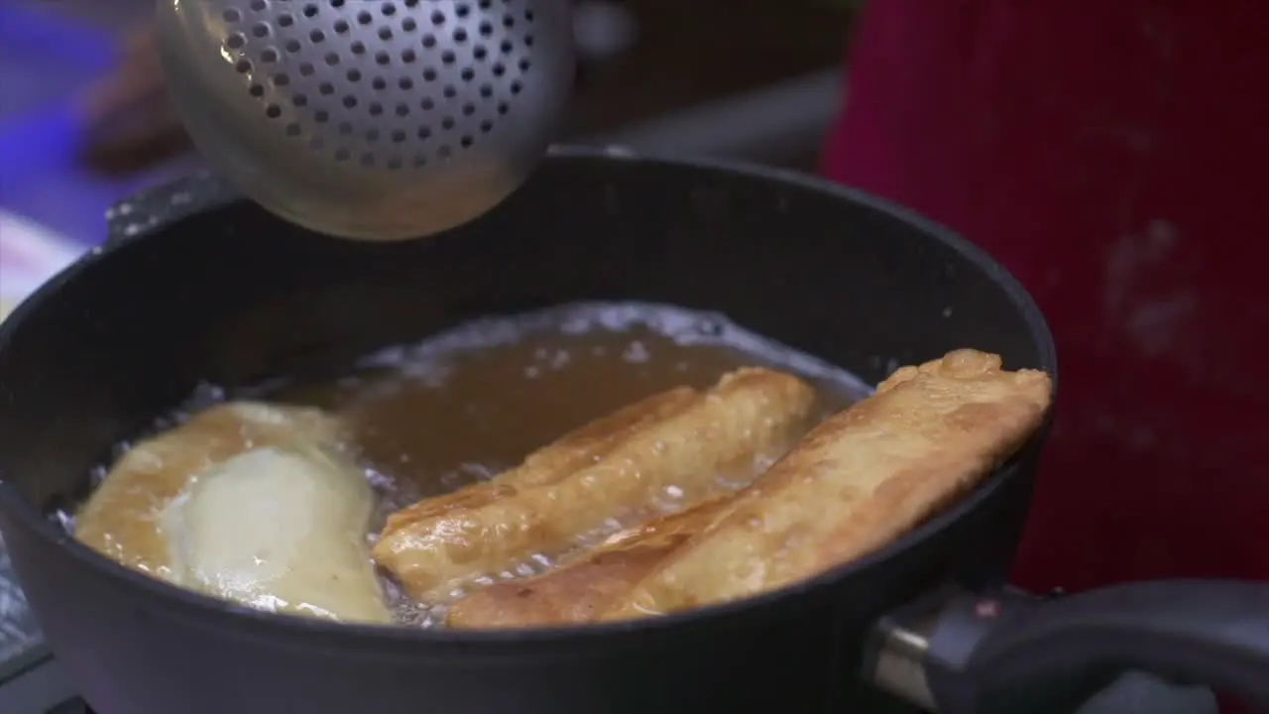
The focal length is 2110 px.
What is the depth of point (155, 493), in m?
0.499
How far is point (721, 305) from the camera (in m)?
0.578
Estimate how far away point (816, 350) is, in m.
0.565
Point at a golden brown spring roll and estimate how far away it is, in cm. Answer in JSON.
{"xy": [610, 487], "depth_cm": 48.8}
